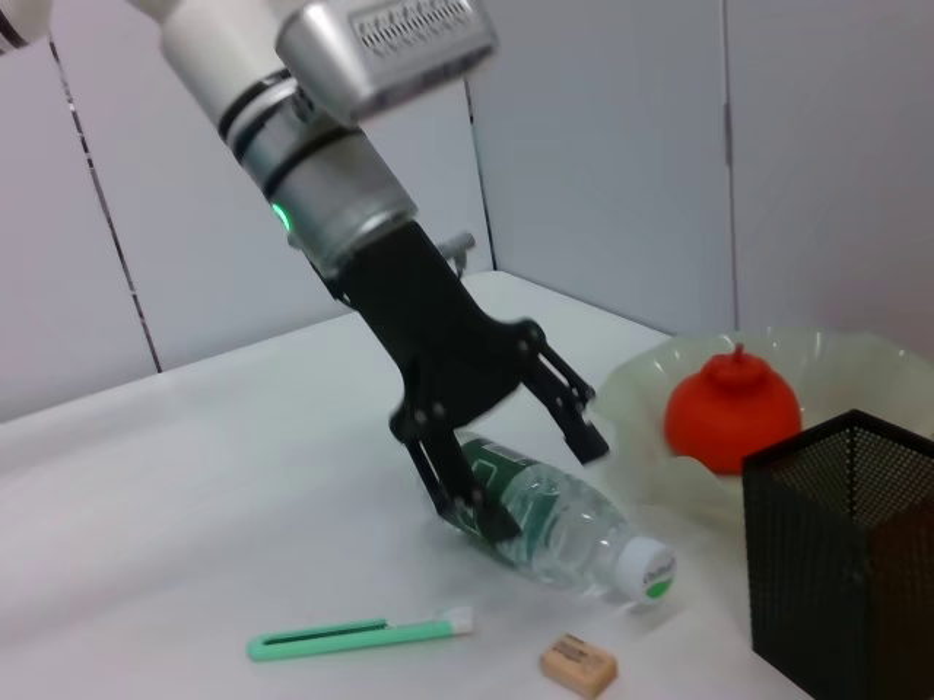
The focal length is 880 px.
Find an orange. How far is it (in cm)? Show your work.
Location: (727, 414)
Edges: (674, 453), (780, 376)
Apparent span = sqrt((780 - 674)**2 + (453 - 376)**2) = 131 px
Actual span ~ 8.5 cm
Depth = focal length * actual span / apparent span = 880 * 8.5 / 131 = 57.1 cm
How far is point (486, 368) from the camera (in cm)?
41.1
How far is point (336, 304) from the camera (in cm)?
100.5
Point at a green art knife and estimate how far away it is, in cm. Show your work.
Location: (356, 638)
Edges: (247, 652), (472, 619)
Apparent span = sqrt((472 - 247)**2 + (652 - 619)**2) = 227 px
Actual span ~ 12.6 cm
Depth = focal length * actual span / apparent span = 880 * 12.6 / 227 = 48.8 cm
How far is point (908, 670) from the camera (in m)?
0.380
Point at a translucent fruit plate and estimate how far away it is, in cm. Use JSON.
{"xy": [863, 374], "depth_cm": 60.5}
